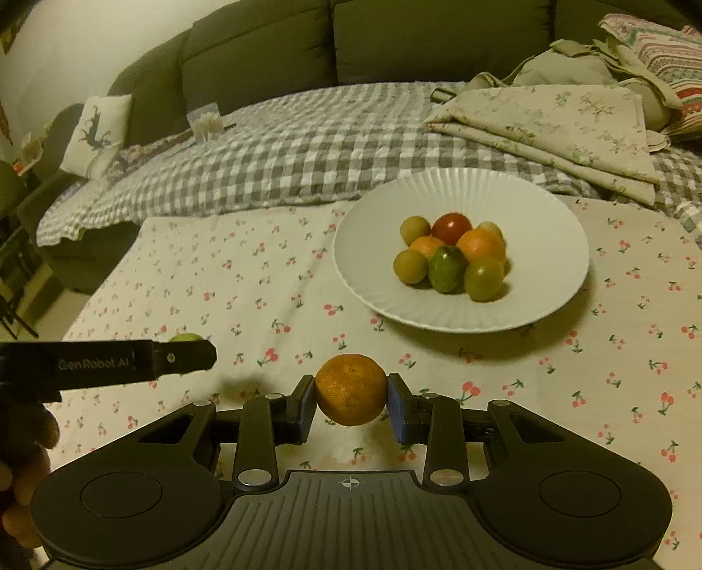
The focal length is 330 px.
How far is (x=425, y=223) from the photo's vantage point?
10.78 inches

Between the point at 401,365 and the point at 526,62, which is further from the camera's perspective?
the point at 526,62

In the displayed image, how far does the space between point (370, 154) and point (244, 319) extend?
245mm

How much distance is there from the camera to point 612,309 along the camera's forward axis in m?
0.20

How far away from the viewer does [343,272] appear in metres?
0.25

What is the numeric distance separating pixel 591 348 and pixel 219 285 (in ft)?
1.17

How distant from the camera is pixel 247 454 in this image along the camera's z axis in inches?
2.56

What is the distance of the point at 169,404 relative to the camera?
0.24 meters

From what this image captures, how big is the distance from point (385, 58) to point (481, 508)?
884mm

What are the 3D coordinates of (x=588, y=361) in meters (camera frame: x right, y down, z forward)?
(0.166, 0.041, 0.186)

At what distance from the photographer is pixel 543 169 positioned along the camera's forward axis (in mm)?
297

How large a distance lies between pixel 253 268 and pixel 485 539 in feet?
1.11

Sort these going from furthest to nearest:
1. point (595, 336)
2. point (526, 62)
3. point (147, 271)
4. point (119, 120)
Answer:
1. point (119, 120)
2. point (526, 62)
3. point (147, 271)
4. point (595, 336)

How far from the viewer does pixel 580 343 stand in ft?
0.65

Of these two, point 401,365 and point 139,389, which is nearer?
point 401,365

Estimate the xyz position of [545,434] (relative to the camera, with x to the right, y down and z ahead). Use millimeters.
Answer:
(49, 33, 69)

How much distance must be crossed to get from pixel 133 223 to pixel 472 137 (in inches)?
24.31

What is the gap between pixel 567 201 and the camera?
27.2 cm

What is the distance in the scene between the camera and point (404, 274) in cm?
24.3

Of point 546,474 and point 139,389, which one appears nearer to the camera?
point 546,474

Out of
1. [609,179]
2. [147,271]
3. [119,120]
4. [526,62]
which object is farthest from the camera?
[119,120]

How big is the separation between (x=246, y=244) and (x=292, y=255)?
7.4 centimetres

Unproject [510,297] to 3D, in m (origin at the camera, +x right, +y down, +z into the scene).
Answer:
(0.113, -0.004, 0.217)
